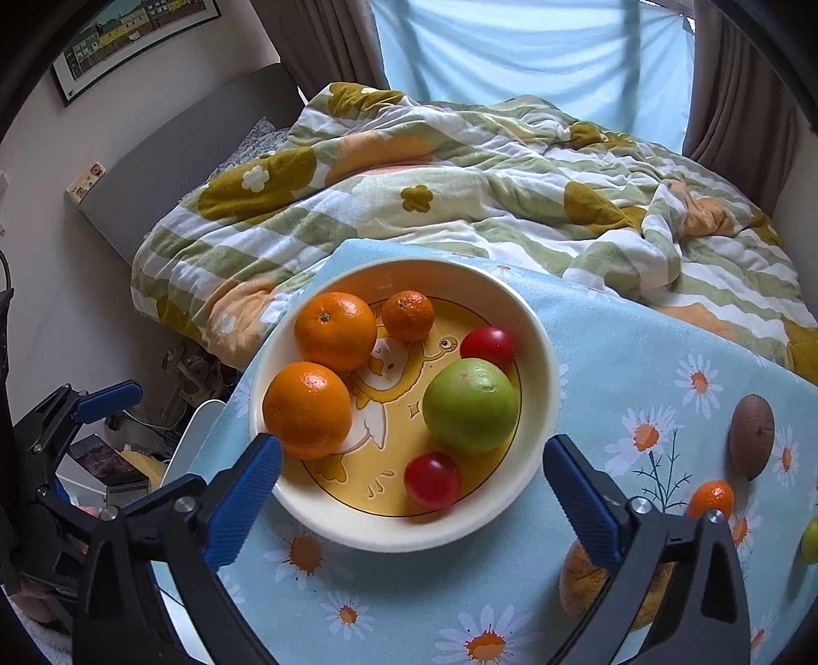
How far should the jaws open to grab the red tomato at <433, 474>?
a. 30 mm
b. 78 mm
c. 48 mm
a. 30 mm
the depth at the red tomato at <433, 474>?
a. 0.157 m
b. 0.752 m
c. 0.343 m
a. 0.157 m
